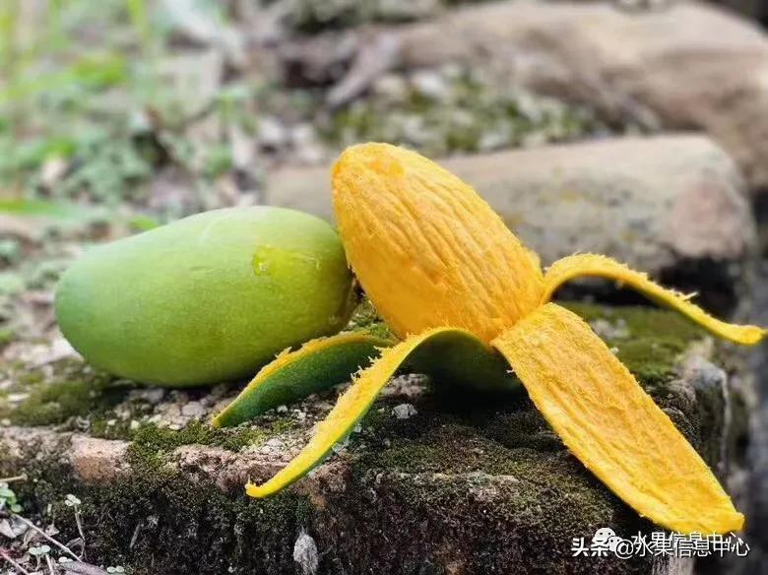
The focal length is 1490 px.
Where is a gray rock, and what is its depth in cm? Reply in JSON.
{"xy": [594, 198], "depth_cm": 74.3}
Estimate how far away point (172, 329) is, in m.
0.546
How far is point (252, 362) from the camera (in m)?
0.556
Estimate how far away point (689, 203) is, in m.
0.740
